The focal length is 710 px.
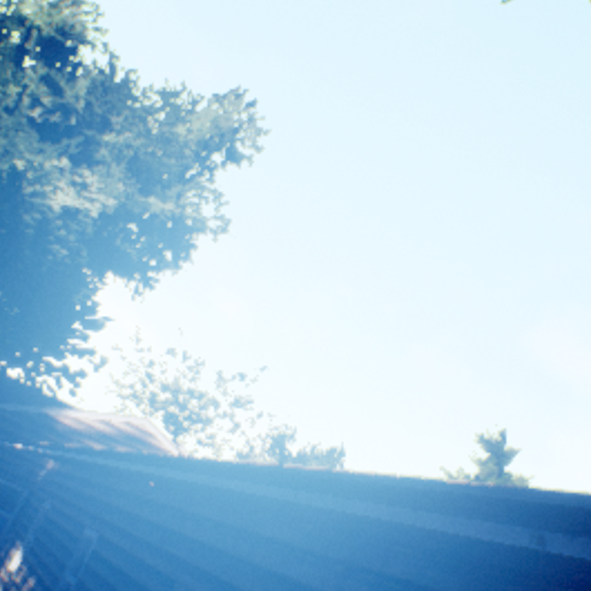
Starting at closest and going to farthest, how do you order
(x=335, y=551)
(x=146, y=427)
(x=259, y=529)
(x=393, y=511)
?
(x=393, y=511) < (x=335, y=551) < (x=259, y=529) < (x=146, y=427)

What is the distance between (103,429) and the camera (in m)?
21.0

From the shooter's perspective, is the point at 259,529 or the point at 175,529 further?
the point at 175,529

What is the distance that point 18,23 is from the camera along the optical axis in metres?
39.7

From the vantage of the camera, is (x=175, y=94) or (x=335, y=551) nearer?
(x=335, y=551)

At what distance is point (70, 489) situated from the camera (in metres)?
14.7

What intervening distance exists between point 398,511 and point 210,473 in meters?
2.19

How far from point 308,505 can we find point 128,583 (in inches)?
247

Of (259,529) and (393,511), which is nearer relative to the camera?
(393,511)

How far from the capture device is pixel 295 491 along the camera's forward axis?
3.69 meters

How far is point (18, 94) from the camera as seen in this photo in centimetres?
3989

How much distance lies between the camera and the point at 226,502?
7507 mm

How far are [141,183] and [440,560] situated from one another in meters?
37.0

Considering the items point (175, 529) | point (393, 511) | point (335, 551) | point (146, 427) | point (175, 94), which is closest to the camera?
point (393, 511)

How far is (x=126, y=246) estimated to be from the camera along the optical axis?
37905 mm

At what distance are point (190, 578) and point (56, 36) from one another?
35.2 meters

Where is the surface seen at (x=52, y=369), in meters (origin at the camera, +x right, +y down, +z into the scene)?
(-12.51, 3.83, 36.63)

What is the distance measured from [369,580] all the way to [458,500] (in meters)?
2.65

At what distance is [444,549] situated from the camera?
400cm

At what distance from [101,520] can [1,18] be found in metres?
38.9

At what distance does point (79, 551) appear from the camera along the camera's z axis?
1178 cm

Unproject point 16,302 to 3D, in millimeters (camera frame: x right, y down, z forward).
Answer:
(-14914, 409, 38245)

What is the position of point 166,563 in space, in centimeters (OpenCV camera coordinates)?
(-149, 309, 810)
